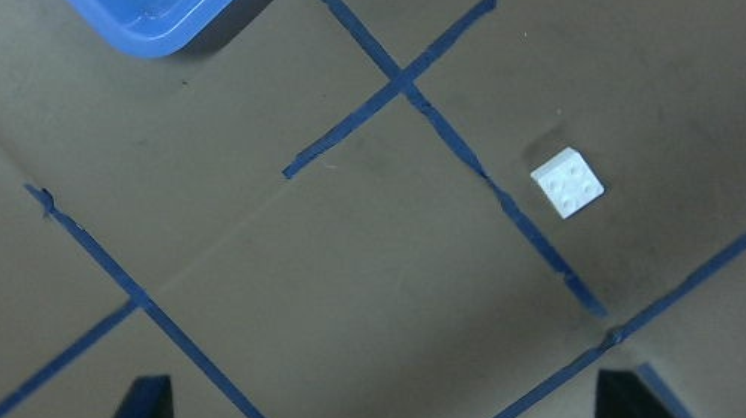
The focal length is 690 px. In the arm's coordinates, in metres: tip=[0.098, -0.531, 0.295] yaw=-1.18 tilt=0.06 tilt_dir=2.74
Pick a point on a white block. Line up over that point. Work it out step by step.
White block: pixel (567, 179)
Going straight down, the gripper lands at: (368, 166)
Offset right in the image ≈ 0.129 m
Offset up in the image ≈ -0.010 m
Image right, in the arm's axes = (cos(yaw), sin(yaw)) = (cos(-1.18), sin(-1.18)) = (0.381, -0.925)
Image up, in the arm's axes = (-sin(yaw), cos(yaw)) = (0.925, 0.381)
Move = offset right × image right + offset up × image up = 0.129 × (0.381, -0.925) + (-0.010) × (0.925, 0.381) = (0.040, -0.123) m
New position = tip + move = (0.098, -0.531) + (0.040, -0.123) = (0.138, -0.654) m
Distance to move = √(0.040² + (-0.123)²) = 0.129 m
Lined up before moving (within 0.02 m)? 0.129 ≥ 0.02, so no
